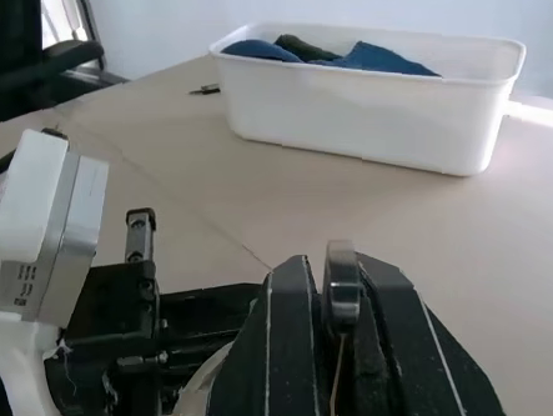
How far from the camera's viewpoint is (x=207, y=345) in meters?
0.154

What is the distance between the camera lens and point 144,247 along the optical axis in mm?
181

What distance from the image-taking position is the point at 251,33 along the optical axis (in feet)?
1.687

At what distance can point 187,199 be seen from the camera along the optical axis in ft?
1.362

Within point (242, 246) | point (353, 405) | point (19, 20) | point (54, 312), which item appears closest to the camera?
point (353, 405)

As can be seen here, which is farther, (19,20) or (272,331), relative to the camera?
(19,20)

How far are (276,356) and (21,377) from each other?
0.356 feet

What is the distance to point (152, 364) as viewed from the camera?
15.0cm

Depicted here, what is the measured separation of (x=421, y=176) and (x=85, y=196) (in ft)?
1.134

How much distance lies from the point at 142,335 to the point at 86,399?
29 mm

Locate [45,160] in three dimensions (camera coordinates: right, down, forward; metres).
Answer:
(-0.061, -0.012, 0.130)

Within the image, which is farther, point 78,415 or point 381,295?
point 78,415

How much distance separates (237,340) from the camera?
7.0cm

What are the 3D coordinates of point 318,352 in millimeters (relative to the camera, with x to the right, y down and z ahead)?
(6, 19, 65)

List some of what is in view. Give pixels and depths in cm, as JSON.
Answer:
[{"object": "spoon", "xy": [341, 287], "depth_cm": 6.9}]

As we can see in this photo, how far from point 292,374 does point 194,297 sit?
0.112 metres

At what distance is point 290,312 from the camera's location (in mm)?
71

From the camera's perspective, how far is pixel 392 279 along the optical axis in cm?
8.1
